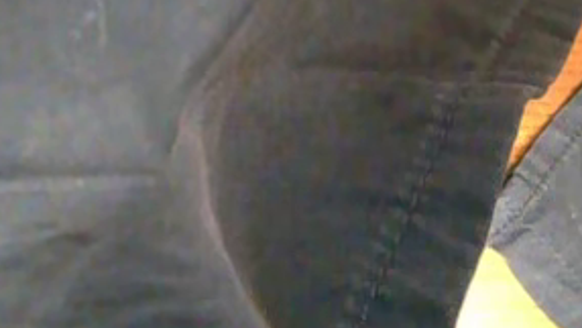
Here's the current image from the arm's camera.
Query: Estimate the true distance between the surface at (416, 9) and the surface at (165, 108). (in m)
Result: 0.099 m
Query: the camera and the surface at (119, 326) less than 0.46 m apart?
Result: yes
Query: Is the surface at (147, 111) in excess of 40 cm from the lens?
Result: no
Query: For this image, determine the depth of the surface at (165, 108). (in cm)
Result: 25.4 cm
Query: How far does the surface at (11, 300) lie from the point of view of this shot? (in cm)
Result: 26.9 cm
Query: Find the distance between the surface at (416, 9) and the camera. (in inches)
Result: 9.0 in
